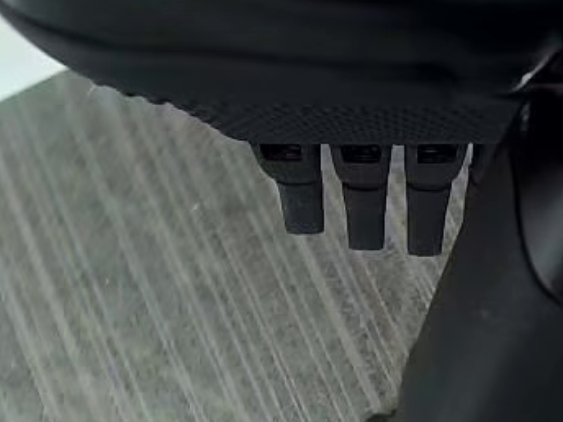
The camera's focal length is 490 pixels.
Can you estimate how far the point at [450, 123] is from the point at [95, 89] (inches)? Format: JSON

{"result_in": 26.9}

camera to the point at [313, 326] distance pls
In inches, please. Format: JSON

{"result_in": 23.0}

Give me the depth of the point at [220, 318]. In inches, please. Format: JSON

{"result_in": 24.2}

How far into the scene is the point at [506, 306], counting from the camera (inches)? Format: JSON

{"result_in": 2.3}

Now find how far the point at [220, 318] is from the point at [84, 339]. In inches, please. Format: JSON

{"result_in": 6.4}

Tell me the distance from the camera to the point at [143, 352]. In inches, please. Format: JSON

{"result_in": 25.0}

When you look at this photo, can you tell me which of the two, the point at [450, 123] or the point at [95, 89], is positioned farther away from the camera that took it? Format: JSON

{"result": "point at [95, 89]"}

